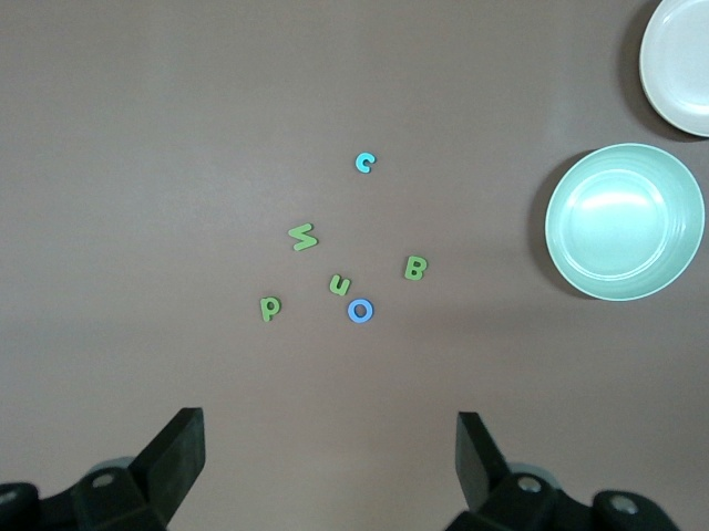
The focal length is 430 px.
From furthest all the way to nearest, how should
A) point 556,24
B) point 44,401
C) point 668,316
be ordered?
1. point 44,401
2. point 668,316
3. point 556,24

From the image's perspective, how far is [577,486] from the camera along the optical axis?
606 millimetres

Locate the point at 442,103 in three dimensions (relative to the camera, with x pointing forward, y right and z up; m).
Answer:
(0.549, 0.109, 0.215)

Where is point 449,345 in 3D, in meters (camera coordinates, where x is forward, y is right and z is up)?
(0.587, 0.125, -0.103)

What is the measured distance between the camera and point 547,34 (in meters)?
0.536

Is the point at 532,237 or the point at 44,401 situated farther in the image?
the point at 44,401

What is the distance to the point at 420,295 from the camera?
580 mm

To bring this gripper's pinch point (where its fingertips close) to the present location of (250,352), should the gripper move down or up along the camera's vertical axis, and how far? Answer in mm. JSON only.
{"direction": "down", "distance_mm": 52}

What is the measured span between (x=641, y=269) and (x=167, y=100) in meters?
0.661

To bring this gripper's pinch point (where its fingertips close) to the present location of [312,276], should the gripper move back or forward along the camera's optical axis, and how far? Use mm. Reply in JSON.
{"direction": "forward", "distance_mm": 418}

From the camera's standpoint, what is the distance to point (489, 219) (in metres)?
0.565

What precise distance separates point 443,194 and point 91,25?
1.659 ft

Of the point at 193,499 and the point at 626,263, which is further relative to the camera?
the point at 193,499

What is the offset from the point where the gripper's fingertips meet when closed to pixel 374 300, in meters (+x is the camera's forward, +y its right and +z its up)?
(0.419, 0.033, 0.021)

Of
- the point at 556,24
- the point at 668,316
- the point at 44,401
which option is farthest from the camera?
the point at 44,401

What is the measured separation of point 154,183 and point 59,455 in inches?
16.75

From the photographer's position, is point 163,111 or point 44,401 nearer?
point 163,111

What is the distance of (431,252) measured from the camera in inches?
22.56

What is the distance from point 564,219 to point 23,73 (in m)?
0.733

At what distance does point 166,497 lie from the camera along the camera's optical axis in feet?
0.402

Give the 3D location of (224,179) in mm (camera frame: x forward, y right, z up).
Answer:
(570, -178, 121)

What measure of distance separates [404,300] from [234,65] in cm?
37.9

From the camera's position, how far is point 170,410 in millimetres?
611

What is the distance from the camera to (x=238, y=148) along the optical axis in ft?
1.851

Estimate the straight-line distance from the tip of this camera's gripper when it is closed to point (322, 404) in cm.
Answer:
45.8

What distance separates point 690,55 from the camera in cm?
52.9

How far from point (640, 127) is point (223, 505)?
0.775 metres
